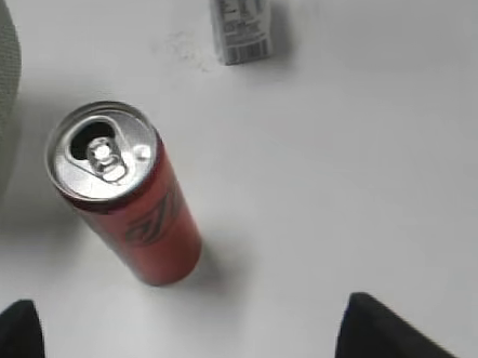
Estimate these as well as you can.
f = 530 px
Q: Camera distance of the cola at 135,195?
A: Measured from the camera, the cola at 135,195 is 0.266 m away.
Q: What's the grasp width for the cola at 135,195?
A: Measured across, the cola at 135,195 comes to 0.058 m.
